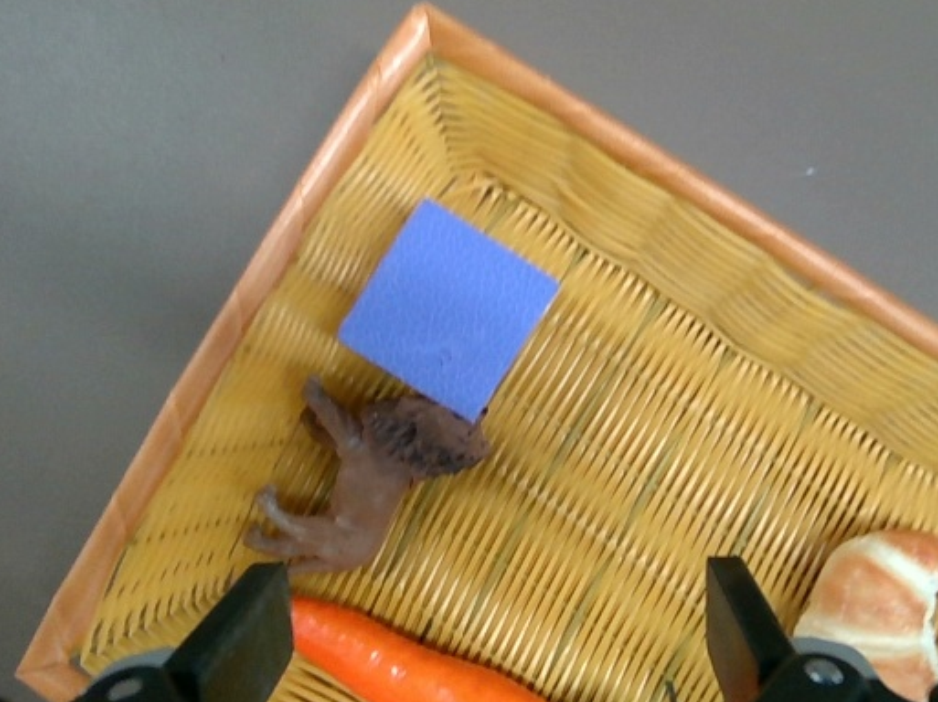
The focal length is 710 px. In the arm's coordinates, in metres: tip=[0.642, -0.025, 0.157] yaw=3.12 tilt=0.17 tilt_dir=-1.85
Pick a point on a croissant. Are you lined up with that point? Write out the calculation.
Croissant: pixel (874, 596)
Spot straight below the gripper: (504, 463)
Error right in the picture: about 0.149 m
Error up in the picture: about -0.051 m
Picture right, in the arm's axes = (cos(yaw), sin(yaw)) = (cos(3.12), sin(3.12)) = (-1.000, 0.022)
Picture up, in the arm's axes = (-sin(yaw), cos(yaw)) = (-0.022, -1.000)
Move = error right * picture right + error up * picture up = 0.149 * (-1.000, 0.022) + (-0.051) * (-0.022, -1.000) = (-0.148, 0.054) m
New position = tip + move = (0.642, -0.025) + (-0.148, 0.054) = (0.494, 0.029) m
Distance to move = sqrt((-0.148)^2 + 0.054^2) = 0.158 m
Lined up (within 0.02 m)? 0.158 >= 0.02, so no
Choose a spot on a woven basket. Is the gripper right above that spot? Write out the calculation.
Woven basket: pixel (719, 392)
Spot straight below the gripper: (504, 463)
Error right in the picture: about 0.097 m
Error up in the picture: about 0.031 m
Picture right, in the arm's axes = (cos(yaw), sin(yaw)) = (cos(3.12), sin(3.12)) = (-1.000, 0.022)
Picture up, in the arm's axes = (-sin(yaw), cos(yaw)) = (-0.022, -1.000)
Move = error right * picture right + error up * picture up = 0.097 * (-1.000, 0.022) + 0.031 * (-0.022, -1.000) = (-0.098, -0.029) m
New position = tip + move = (0.642, -0.025) + (-0.098, -0.029) = (0.544, -0.054) m
Distance to move = sqrt((-0.098)^2 + (-0.029)^2) = 0.102 m
Lined up (within 0.02 m)? 0.102 >= 0.02, so no
